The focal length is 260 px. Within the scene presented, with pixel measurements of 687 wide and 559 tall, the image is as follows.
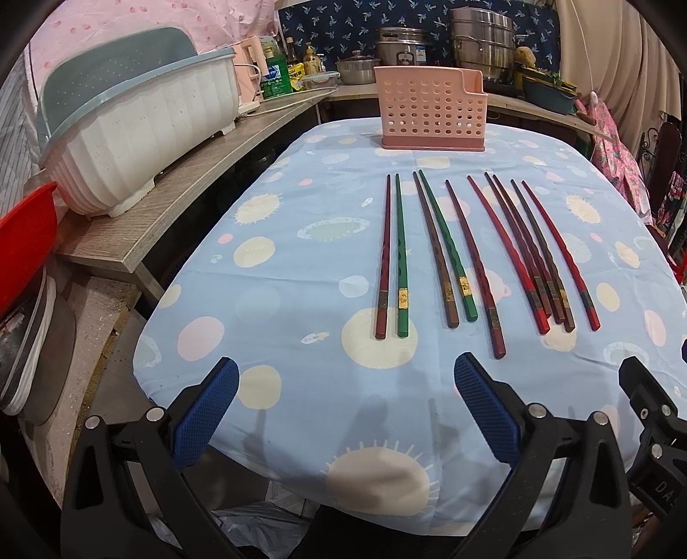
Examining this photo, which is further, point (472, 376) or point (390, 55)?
point (390, 55)

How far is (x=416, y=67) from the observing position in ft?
0.960

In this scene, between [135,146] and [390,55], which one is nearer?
[135,146]

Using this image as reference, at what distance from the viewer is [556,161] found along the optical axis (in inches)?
13.47

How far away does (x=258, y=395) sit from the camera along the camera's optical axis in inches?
6.47

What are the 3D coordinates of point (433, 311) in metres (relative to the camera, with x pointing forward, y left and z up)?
(0.191, -0.067, -0.025)

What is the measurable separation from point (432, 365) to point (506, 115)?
0.958m

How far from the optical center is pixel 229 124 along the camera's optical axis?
17.76 inches

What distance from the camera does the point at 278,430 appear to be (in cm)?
14.6

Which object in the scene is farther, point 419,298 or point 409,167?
point 409,167

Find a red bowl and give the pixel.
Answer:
(25,237)

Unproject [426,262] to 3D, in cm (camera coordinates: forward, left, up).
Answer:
(22.4, -7.2, 1.4)

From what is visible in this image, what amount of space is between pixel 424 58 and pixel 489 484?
1.245m

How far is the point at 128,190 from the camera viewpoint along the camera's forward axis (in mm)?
268

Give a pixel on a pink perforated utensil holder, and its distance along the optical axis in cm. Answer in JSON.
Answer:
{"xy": [429, 109], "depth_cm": 34.4}

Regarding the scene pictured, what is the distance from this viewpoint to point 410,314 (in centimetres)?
19.4

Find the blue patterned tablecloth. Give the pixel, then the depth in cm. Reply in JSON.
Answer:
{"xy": [300, 267], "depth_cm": 24.4}

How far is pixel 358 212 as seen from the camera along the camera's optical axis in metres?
0.289

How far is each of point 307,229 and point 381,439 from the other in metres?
0.217

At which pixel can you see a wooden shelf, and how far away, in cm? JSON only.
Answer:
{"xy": [171, 206], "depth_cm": 25.2}

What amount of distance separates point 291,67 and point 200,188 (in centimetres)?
100.0
